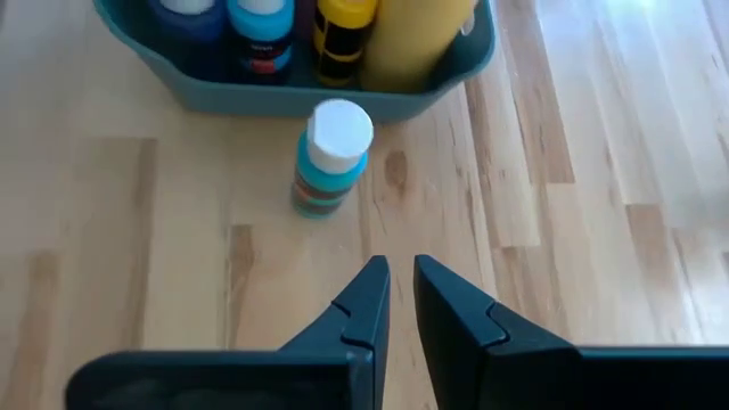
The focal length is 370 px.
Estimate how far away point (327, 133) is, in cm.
15.0
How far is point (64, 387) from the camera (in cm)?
18.6
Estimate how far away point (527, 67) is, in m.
0.321
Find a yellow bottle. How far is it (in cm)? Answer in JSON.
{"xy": [418, 24], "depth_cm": 20.1}
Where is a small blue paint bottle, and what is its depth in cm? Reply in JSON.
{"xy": [335, 141], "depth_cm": 15.0}
